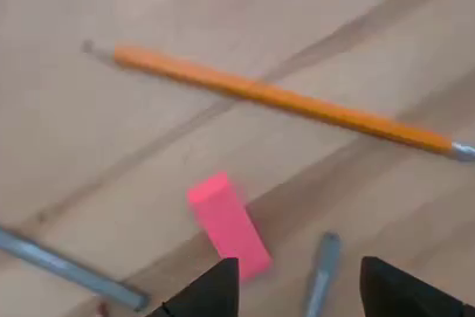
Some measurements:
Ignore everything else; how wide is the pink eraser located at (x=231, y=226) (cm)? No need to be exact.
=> roughly 2 centimeters
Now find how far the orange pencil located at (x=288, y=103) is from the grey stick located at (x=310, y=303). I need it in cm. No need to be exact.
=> roughly 10 centimeters
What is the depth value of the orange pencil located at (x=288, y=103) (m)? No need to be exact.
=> roughly 0.17 meters
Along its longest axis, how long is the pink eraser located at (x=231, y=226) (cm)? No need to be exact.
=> roughly 5 centimeters
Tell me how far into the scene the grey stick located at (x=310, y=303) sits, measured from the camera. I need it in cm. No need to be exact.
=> roughly 19 centimeters
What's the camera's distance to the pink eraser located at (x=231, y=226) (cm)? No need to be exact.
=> roughly 18 centimeters
